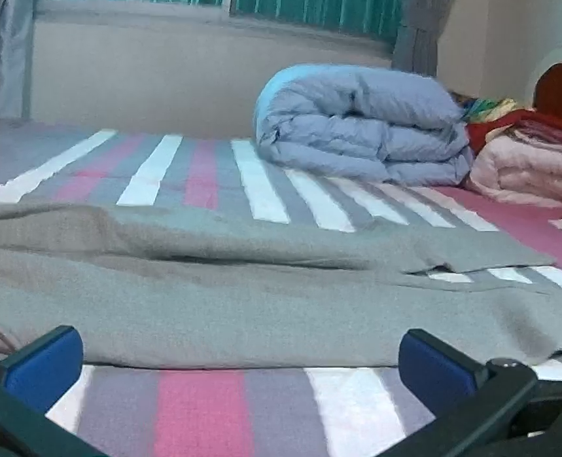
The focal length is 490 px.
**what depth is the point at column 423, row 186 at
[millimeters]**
1194 mm.

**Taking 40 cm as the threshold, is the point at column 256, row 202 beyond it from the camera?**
yes

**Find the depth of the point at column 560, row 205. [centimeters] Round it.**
The depth is 118 cm.

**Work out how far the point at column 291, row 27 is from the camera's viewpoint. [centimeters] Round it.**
It's about 195 cm away.

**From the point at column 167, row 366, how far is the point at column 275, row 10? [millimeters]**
I'd say 1951 mm.

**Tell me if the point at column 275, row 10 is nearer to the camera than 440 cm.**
yes

